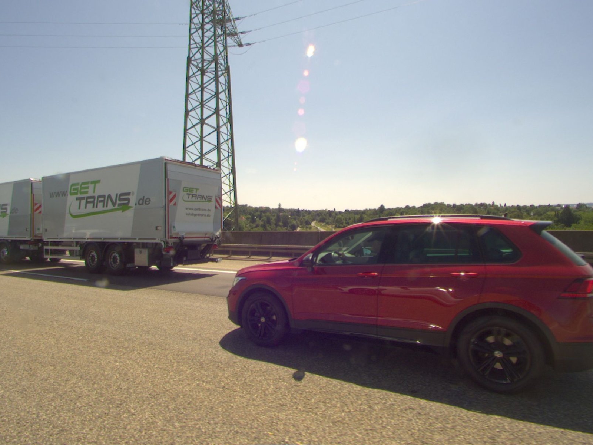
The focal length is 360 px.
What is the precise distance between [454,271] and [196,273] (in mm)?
10437

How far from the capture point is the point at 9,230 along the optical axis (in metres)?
16.1

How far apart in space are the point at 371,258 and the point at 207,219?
28.8 feet

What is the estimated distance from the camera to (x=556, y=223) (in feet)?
11.9

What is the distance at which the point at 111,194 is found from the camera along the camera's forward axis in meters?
12.2

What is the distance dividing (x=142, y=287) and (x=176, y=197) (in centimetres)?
285

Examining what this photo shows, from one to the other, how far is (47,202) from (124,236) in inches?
203

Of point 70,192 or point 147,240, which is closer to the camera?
point 147,240

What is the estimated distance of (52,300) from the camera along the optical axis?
781 centimetres

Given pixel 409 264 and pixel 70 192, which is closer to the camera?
pixel 409 264

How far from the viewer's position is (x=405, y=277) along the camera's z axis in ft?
12.5

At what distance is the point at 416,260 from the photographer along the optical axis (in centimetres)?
382

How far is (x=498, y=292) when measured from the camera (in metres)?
3.39

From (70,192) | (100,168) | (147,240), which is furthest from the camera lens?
(70,192)

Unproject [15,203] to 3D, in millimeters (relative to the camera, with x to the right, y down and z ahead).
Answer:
(-12463, -805, 15729)

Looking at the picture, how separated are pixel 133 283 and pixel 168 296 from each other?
250 cm

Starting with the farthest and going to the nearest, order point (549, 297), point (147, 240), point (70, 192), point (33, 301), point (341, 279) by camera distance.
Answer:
point (70, 192)
point (147, 240)
point (33, 301)
point (341, 279)
point (549, 297)

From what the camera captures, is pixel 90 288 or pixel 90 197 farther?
pixel 90 197

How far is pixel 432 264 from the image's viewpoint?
3758 millimetres

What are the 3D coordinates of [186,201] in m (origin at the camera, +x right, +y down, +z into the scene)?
(-3.57, -0.66, 11.67)

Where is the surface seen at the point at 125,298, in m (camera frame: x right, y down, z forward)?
(-3.86, 1.65, 8.04)

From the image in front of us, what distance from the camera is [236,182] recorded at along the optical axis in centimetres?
5681

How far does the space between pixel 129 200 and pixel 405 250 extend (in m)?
10.3
